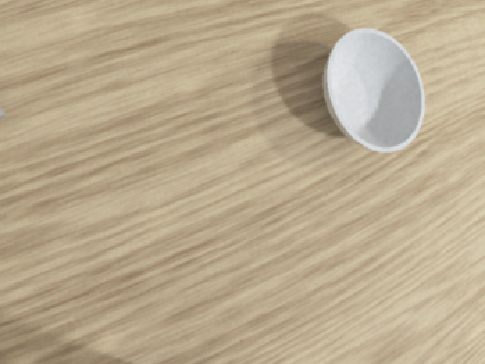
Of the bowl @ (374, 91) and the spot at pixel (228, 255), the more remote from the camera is the bowl @ (374, 91).
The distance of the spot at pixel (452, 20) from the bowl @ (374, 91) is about 135 mm.
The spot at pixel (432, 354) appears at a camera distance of 347 mm.
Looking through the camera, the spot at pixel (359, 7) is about 335 mm away.
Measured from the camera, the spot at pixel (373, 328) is 323 mm away.
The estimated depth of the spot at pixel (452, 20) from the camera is 378 mm.
